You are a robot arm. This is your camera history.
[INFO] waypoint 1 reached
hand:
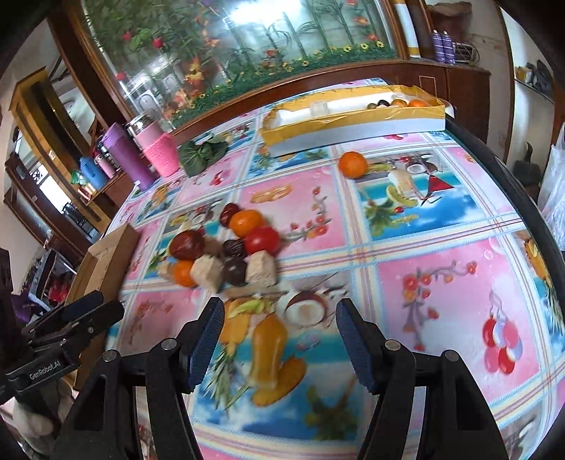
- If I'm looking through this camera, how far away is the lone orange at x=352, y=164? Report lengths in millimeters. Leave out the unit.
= 210
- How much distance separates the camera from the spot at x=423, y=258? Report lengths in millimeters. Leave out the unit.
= 143
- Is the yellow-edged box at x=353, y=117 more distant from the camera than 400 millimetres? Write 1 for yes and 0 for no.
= 0
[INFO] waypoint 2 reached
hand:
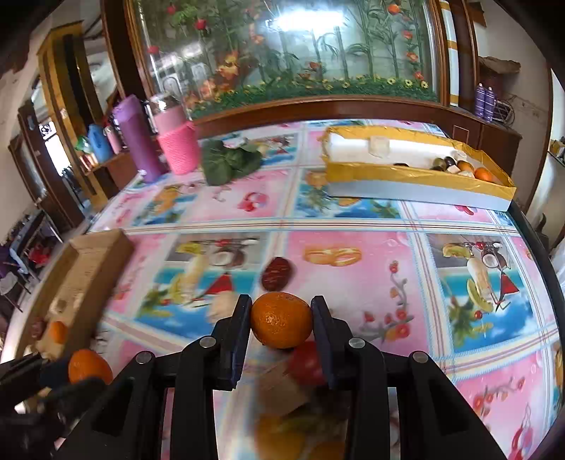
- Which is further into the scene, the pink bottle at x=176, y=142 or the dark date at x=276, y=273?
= pink bottle
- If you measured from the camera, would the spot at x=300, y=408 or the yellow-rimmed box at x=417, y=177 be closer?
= spot at x=300, y=408
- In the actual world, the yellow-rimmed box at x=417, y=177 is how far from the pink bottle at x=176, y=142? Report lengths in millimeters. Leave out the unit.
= 414
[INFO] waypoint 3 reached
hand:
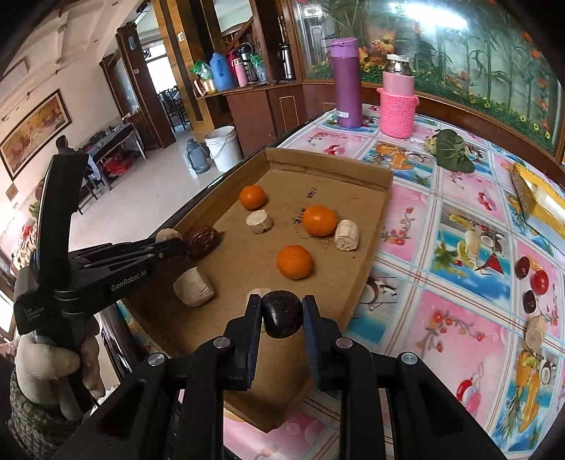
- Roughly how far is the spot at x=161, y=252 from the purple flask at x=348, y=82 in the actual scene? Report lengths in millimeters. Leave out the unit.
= 465
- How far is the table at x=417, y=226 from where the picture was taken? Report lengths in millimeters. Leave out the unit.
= 222
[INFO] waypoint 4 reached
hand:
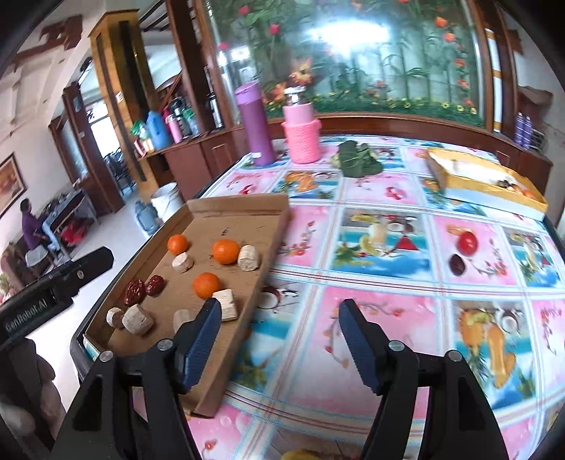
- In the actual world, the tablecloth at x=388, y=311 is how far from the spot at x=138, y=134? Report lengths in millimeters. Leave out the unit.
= 2134
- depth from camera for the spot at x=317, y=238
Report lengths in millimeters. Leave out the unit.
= 287
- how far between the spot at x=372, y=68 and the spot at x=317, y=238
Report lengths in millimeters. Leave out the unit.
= 1291
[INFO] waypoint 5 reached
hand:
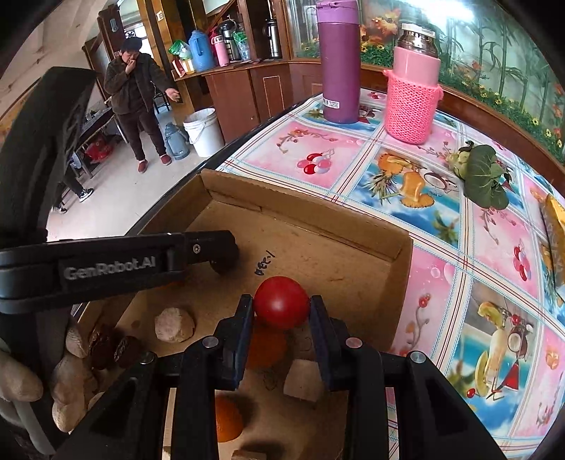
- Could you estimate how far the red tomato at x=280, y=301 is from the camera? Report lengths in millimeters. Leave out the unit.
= 110
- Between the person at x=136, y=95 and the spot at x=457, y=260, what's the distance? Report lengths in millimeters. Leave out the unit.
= 1974
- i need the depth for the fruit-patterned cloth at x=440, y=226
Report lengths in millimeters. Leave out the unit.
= 171
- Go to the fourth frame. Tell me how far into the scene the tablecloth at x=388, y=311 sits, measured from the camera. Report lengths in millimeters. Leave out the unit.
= 185
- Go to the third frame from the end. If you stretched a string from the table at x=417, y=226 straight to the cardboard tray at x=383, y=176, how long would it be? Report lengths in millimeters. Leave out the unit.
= 78
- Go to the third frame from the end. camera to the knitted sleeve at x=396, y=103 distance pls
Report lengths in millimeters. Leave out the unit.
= 314
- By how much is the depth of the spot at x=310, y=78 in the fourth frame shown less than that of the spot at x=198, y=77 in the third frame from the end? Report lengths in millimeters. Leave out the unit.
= 380
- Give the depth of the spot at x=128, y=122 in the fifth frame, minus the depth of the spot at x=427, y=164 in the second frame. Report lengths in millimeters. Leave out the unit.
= 963
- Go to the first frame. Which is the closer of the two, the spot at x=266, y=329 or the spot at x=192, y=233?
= spot at x=266, y=329
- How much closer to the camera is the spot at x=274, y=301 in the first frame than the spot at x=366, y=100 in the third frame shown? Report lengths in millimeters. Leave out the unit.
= 833
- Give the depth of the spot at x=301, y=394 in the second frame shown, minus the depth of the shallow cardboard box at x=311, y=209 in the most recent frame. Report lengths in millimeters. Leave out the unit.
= -47
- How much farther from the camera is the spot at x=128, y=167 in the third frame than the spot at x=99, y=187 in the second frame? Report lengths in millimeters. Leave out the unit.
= 1436
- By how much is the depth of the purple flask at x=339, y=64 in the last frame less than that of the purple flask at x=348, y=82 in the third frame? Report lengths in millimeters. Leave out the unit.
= 126
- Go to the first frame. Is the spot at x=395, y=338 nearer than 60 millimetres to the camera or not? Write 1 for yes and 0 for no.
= 0
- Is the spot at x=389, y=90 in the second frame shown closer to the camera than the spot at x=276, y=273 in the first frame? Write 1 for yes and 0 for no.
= 0
